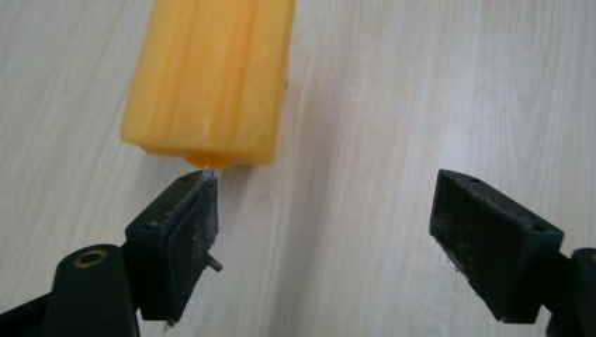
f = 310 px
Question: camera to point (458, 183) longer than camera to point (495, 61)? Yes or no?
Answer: No.

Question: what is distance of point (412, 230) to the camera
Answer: About 20.0 centimeters.

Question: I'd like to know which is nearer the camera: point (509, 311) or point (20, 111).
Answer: Point (509, 311).

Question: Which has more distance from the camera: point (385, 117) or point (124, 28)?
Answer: Point (124, 28).

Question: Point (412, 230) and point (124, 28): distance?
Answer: About 28.1 centimeters.

